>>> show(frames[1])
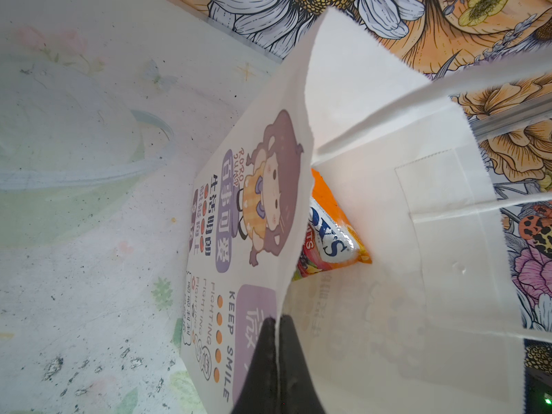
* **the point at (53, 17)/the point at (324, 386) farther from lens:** The point at (53, 17).
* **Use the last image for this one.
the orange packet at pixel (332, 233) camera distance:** 22.1 centimeters.
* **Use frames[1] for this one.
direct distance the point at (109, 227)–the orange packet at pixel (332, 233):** 24.8 centimeters.
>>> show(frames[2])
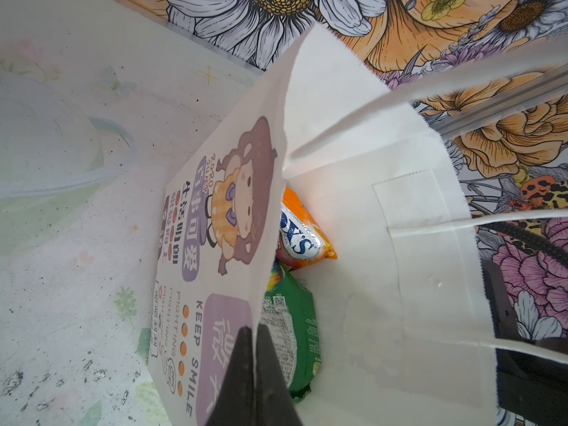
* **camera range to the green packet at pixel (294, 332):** 21.1 centimeters.
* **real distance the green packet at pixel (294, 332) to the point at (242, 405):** 15.8 centimeters.
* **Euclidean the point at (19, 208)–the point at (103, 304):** 12.8 centimeters.
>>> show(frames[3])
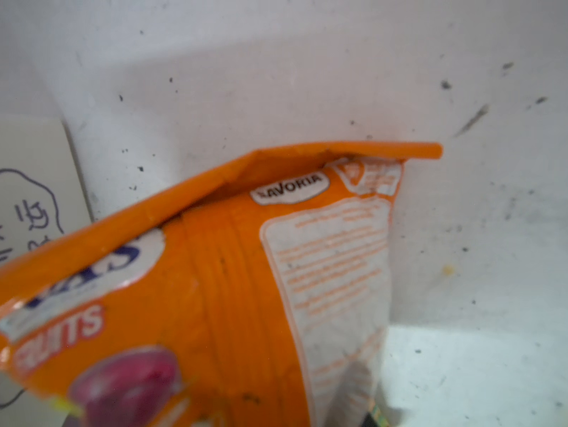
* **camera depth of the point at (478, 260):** 9.1 centimeters.
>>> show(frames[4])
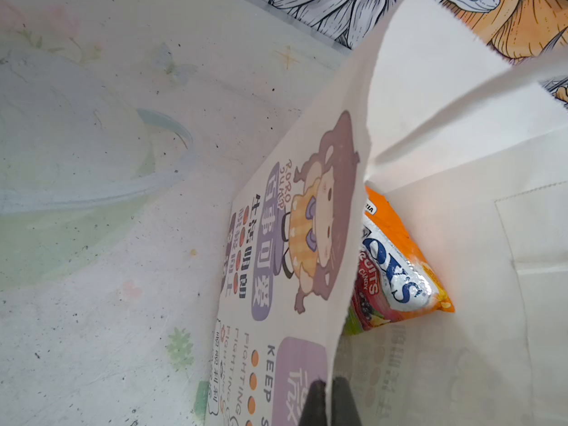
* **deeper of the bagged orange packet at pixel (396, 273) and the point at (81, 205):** The point at (81, 205).
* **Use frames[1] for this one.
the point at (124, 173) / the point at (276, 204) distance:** 25.6 centimeters.
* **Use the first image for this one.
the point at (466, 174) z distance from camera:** 16.5 centimeters.
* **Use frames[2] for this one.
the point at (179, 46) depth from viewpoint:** 36.6 centimeters.
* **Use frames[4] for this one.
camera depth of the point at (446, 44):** 11.1 centimeters.
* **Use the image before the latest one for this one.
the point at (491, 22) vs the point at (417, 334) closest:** The point at (491, 22).
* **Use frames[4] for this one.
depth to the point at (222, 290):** 29.2 centimeters.
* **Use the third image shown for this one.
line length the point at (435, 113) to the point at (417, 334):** 8.1 centimeters.
